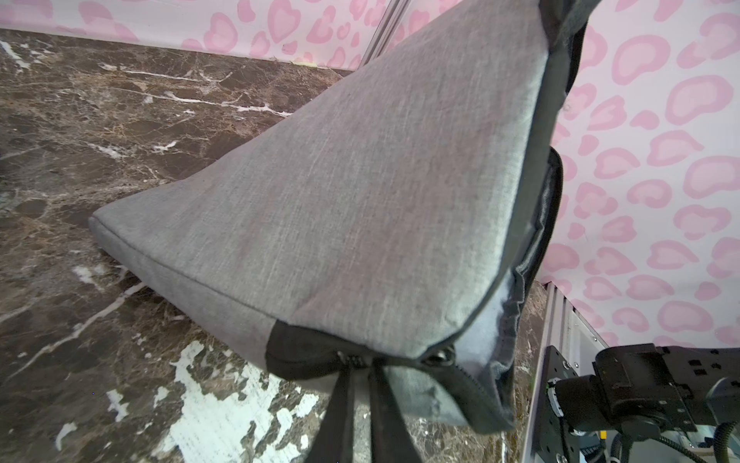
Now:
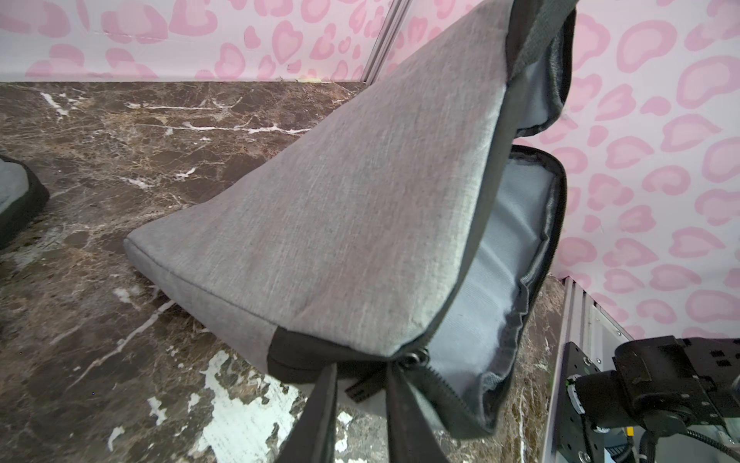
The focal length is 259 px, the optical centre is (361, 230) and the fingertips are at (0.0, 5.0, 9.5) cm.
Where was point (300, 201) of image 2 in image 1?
[301, 179]
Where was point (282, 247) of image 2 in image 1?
[280, 230]
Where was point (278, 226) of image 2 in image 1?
[275, 206]
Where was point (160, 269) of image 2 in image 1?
[133, 253]
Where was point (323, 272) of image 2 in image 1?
[331, 259]
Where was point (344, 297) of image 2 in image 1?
[359, 289]
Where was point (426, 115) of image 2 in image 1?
[452, 84]
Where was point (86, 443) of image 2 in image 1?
[29, 441]
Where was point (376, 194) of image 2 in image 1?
[393, 172]
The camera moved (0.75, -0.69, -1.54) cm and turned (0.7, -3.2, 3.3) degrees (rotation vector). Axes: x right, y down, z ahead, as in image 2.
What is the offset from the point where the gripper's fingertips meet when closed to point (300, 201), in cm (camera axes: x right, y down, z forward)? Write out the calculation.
Same point in image 1: (301, 179)
Lens distortion: small
With the camera's turn undone = (301, 179) rotated by (-0.7, 3.2, -3.3) degrees = (313, 186)
Parallax in y = 186 - 201 = -15 px
Pixels from centre = 186 - 230 = -44 px
Depth = (focal length * move down - pixels from centre * move ahead) / parallax = (259 * (-0.69) - (-44) * (-1.54)) / (-15) = (-178.71 - 67.76) / (-15) = -246.47 / (-15) = 16.4 cm
Right of the camera = (x - centre x) * depth / focal length = (300 - 361) * 16.4 / 259 = -3.9 cm
Down from the camera = (y - centre y) * depth / focal length = (201 - 230) * 16.4 / 259 = -1.8 cm
From the fingertips = (right, down, depth) - fingertips = (-3.9, -1.8, 16.4) - (0.0, 5.0, 9.5) = (-3.9, -6.8, 6.9) cm
Is that point where the fingertips would close? no
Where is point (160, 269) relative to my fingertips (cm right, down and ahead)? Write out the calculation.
Same point in image 1: (133, 253)
Lens distortion: small
With the camera's turn undone = (133, 253) rotated by (-0.7, 3.2, -3.3) degrees = (159, 267)
Parallax in y = 267 - 269 = -2 px, too small to triangulate
Depth by eye ≈ 19.9 cm
Right of the camera ≈ -15.4 cm
Down from the camera ≈ 2.8 cm
From the fingertips = (right, down, depth) - fingertips = (-15.4, 2.8, 19.9) - (0.0, 5.0, 9.5) = (-15.4, -2.2, 10.4) cm
Is that point where the fingertips would close? no
